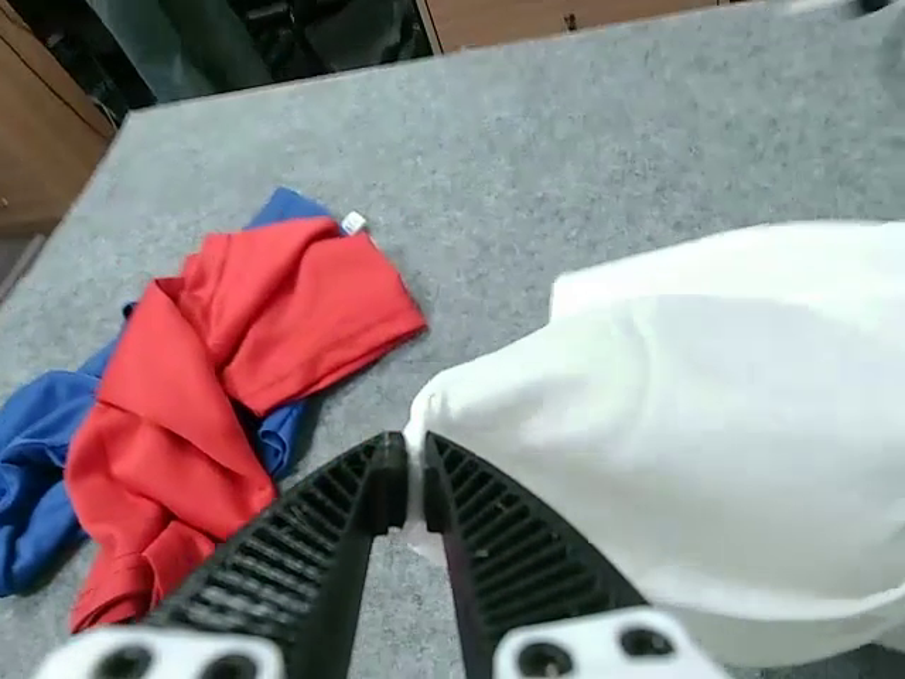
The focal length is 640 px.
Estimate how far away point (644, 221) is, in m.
0.34
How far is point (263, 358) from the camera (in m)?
0.33
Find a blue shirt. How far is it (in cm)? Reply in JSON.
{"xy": [28, 495], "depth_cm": 34.4}
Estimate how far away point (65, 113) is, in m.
1.74
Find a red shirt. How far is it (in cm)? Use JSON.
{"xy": [242, 326], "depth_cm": 33.6}
